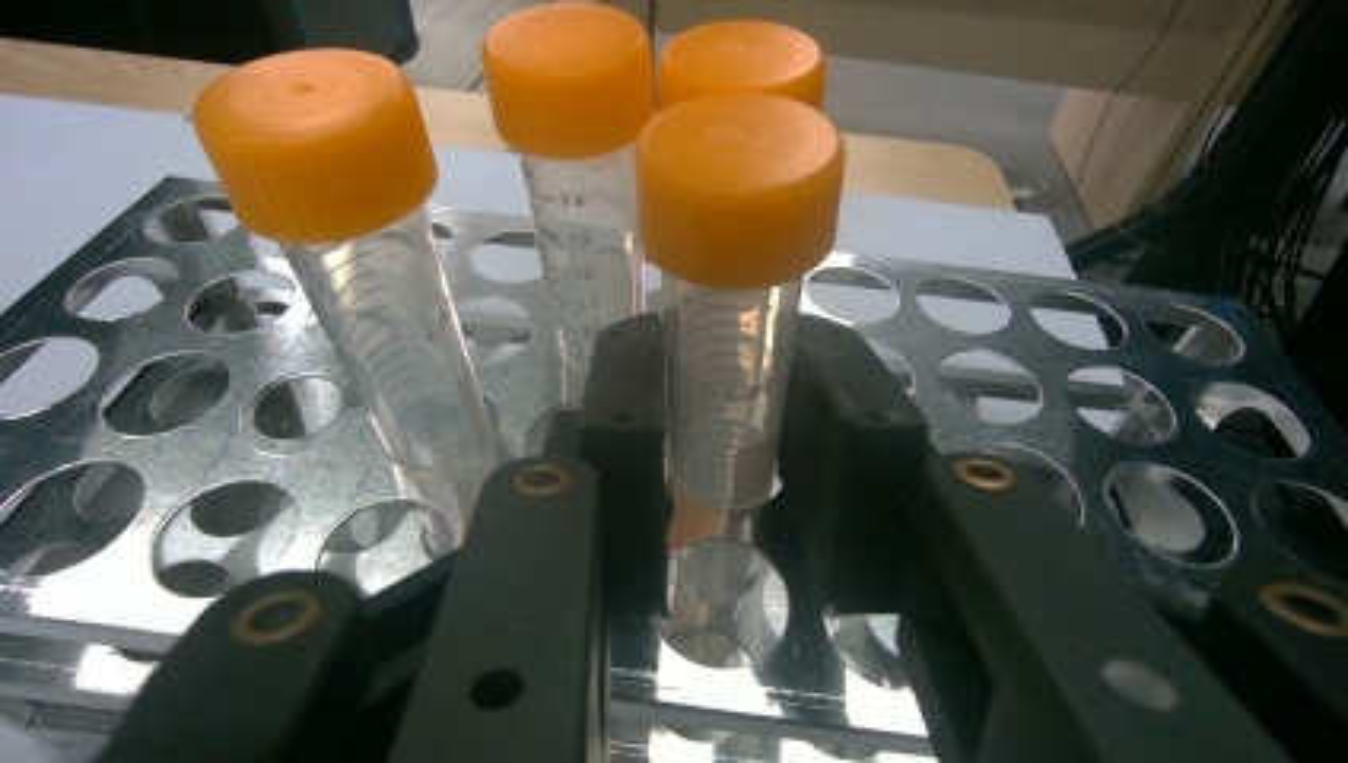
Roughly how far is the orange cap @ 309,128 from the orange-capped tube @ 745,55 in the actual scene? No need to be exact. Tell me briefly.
Estimated: 2 in.
